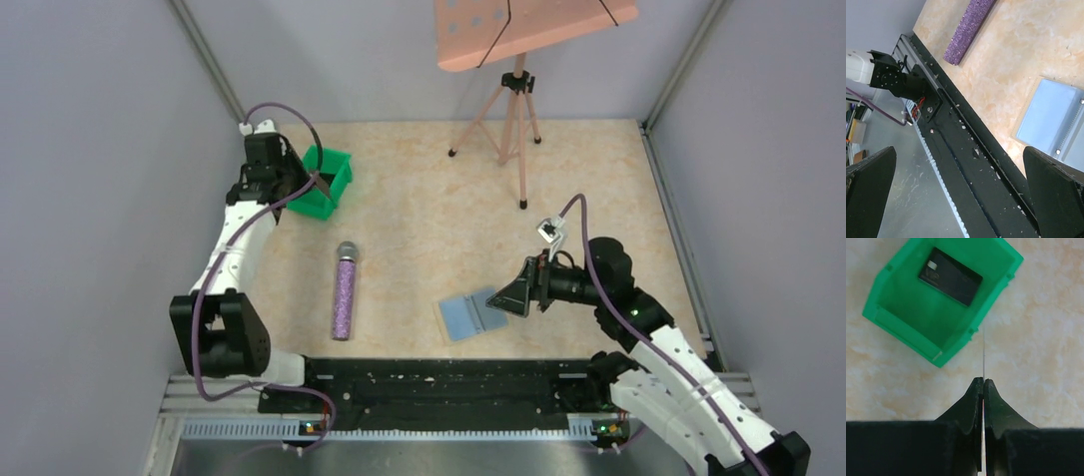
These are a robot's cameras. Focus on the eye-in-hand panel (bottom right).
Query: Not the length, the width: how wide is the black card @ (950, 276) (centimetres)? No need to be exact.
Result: 5 cm
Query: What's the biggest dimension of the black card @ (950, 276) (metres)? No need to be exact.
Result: 0.08 m
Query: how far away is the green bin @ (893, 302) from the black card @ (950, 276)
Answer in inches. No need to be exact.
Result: 4 in
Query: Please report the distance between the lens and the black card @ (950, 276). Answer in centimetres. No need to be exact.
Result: 32 cm
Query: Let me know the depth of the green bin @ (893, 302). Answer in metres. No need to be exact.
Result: 0.30 m
